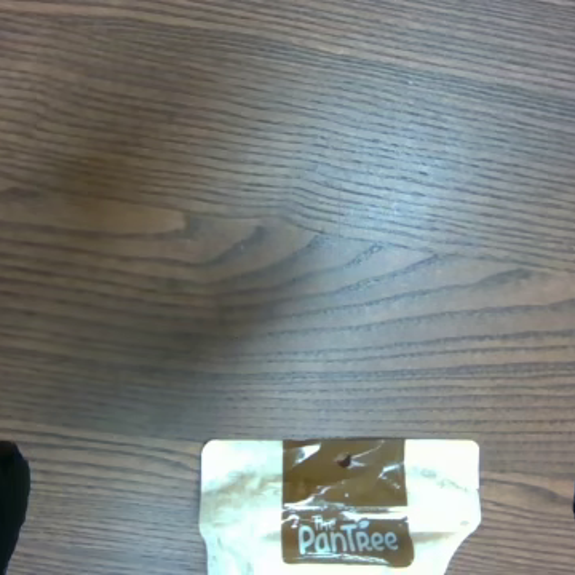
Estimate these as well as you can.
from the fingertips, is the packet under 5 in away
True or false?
false

